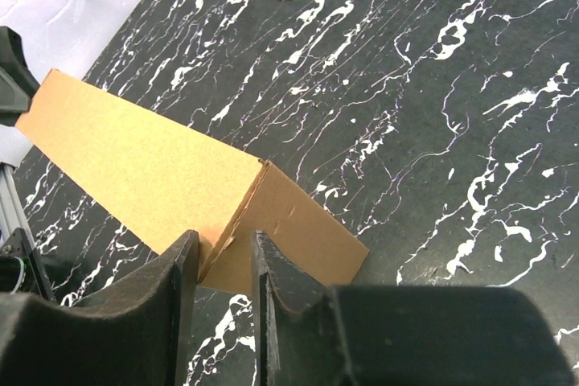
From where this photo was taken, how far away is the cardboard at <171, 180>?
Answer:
6.8 in
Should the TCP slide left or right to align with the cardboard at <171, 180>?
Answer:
Left
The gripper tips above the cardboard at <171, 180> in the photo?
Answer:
No
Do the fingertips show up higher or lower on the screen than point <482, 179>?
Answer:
Lower
